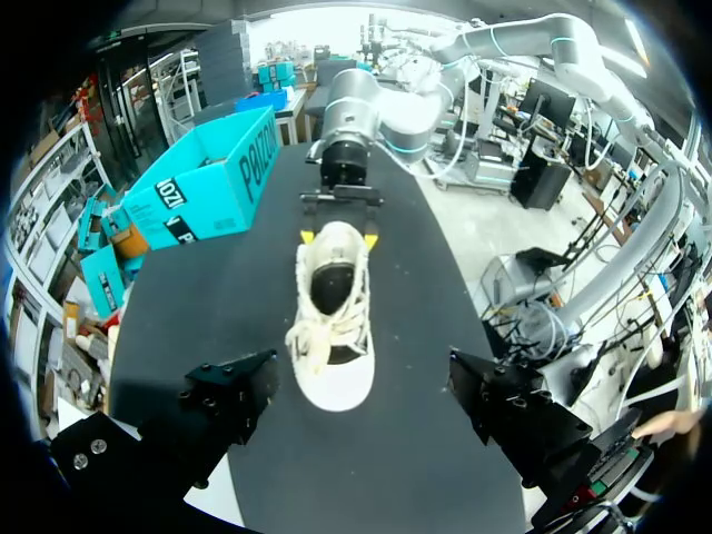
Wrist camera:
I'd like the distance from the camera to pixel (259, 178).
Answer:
Roughly 47.1 cm from the viewpoint.
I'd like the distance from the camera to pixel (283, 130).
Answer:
Roughly 118.3 cm from the viewpoint.
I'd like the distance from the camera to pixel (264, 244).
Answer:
Roughly 39.7 cm from the viewpoint.
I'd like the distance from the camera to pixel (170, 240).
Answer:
Roughly 37.3 cm from the viewpoint.
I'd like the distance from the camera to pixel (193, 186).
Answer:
Roughly 30.0 cm from the viewpoint.
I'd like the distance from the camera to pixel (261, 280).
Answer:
Roughly 35.1 cm from the viewpoint.
